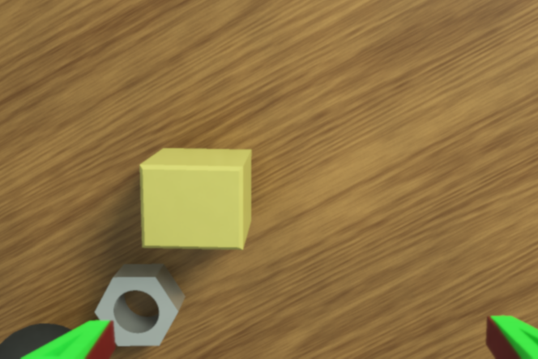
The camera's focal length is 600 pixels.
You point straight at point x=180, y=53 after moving 51 mm to the left and 51 mm up.
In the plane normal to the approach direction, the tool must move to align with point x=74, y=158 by 99 mm to the left and 5 mm up.
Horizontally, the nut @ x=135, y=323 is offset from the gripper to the left.
